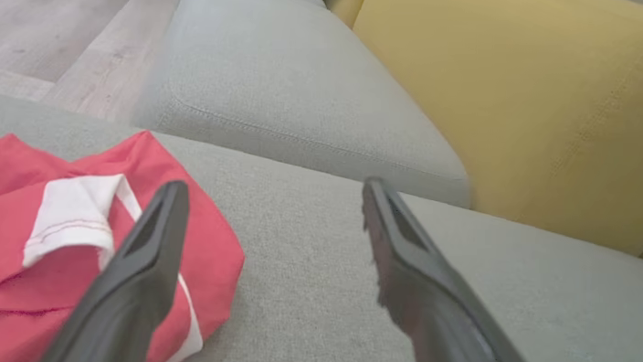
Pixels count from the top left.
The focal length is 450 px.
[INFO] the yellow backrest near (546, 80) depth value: 74.4 cm.
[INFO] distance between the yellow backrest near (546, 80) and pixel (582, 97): 7.2 cm.
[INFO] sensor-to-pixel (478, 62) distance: 91.4 cm.
